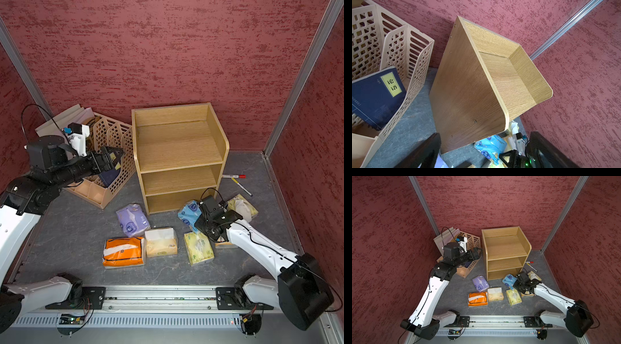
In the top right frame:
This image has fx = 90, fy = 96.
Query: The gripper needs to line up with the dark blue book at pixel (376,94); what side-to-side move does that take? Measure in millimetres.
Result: 333 mm left, more or less.
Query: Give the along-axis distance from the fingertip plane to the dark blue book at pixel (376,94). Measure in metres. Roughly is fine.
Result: The dark blue book at pixel (376,94) is 0.18 m ahead.
